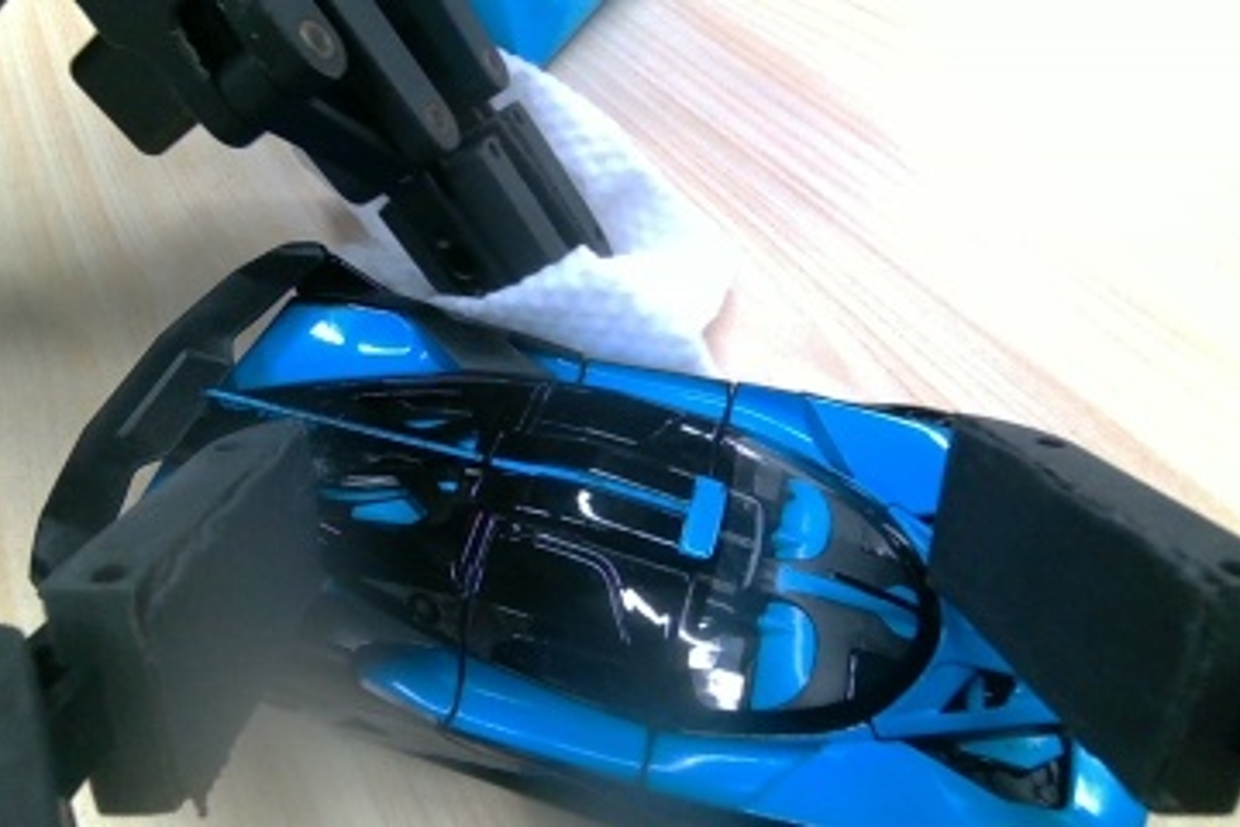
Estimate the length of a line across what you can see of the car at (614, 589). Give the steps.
Physical span ≈ 6.1 cm
Edge pixels: (565, 772), (672, 373)
Apparent span = √((672 − 565)² + (772 − 373)²) = 413 px
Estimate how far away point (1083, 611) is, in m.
0.064
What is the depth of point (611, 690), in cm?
9.1
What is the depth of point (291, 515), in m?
0.081
